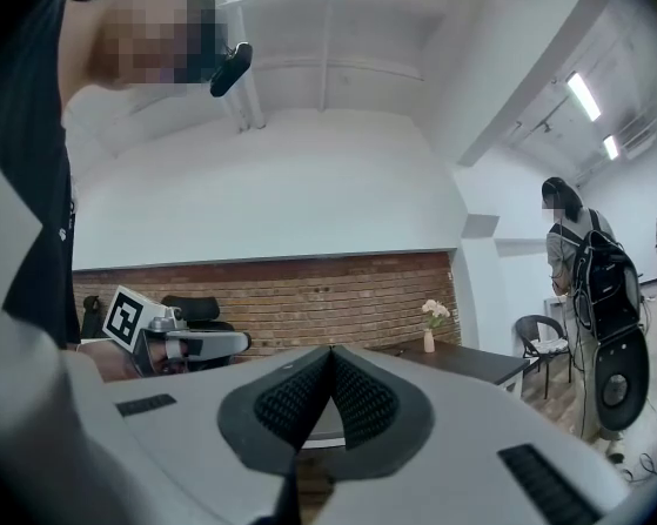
Euclidean distance the spot at pixel <286, 157> to the spot at pixel <349, 316> (m) = 1.4
the spot at pixel <390, 154> depth (m) = 1.4
camera range to the spot at pixel <233, 169> (m) = 1.3
depth of the spot at pixel <349, 316> (m) = 1.2
the spot at pixel <286, 157> depth (m) = 1.4
